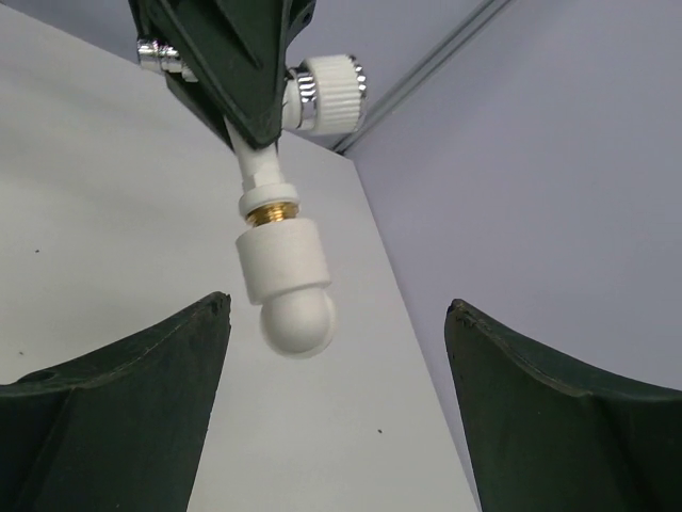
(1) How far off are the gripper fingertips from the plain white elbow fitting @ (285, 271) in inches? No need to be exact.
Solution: Close to 1 inch.
